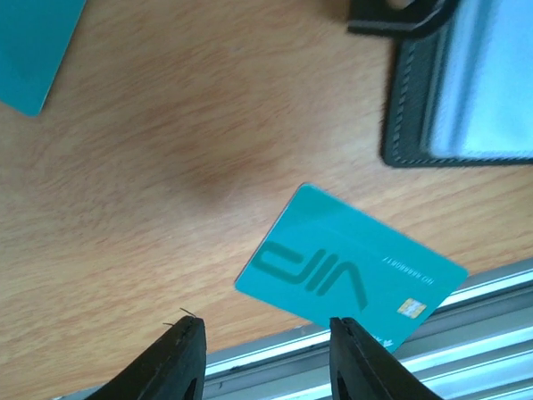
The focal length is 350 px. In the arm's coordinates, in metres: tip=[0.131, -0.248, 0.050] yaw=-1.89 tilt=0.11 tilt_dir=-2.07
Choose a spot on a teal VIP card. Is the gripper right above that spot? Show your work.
Teal VIP card: at (327, 262)
Spot straight below the gripper: (257, 248)
Error right in the image ≈ 0.028 m
Error up in the image ≈ -0.009 m
Image right, in the arm's axes = (cos(yaw), sin(yaw)) = (cos(-1.89), sin(-1.89)) = (-0.314, -0.949)
Image up, in the arm's axes = (-sin(yaw), cos(yaw)) = (0.949, -0.314)
Move = error right · image right + error up · image up = 0.028 · (-0.314, -0.949) + (-0.009) · (0.949, -0.314) = (-0.017, -0.024) m
Target = tip + move = (0.131, -0.248) + (-0.017, -0.024) = (0.114, -0.272) m
Length of the move = √((-0.017)² + (-0.024)²) = 0.029 m
Lined up (within 0.02 m)? 0.029 ≥ 0.02, so no
